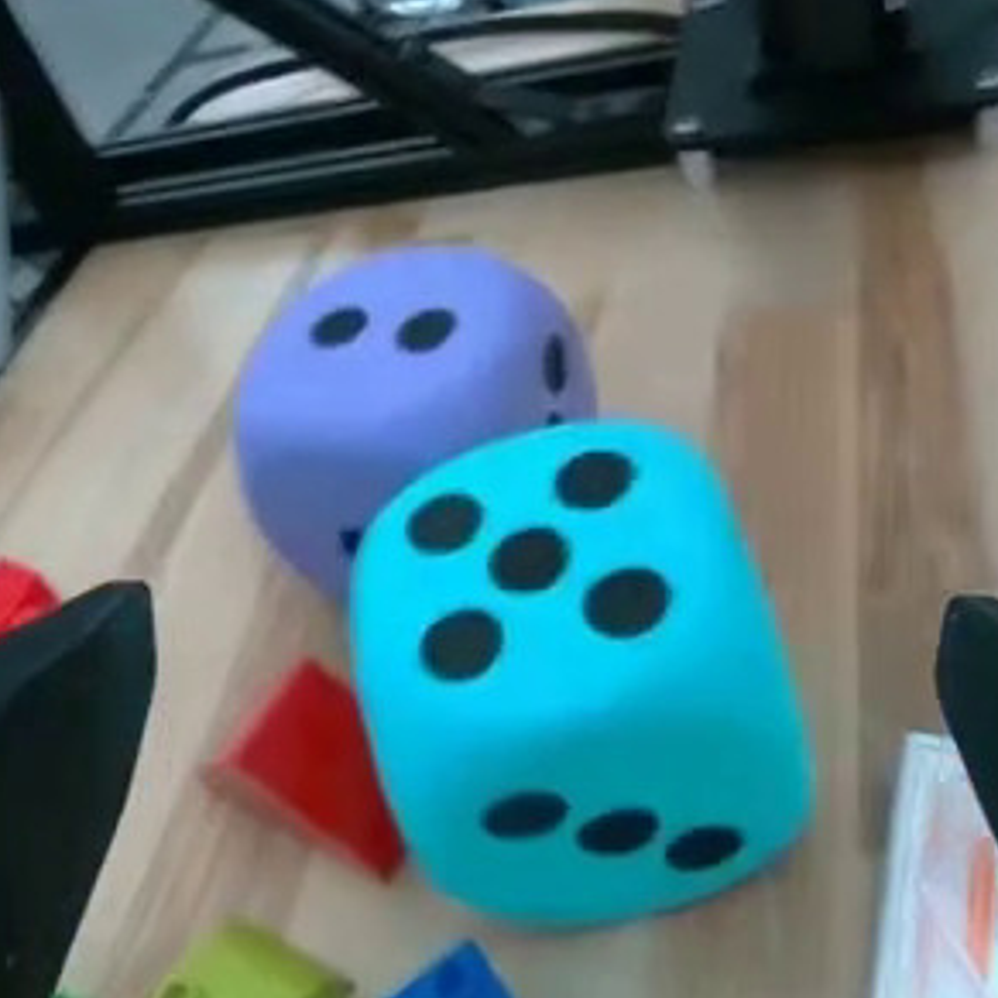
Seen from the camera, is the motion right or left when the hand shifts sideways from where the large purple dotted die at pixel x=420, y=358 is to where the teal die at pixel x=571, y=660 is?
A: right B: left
A

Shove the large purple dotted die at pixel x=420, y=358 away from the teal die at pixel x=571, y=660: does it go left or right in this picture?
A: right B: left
B

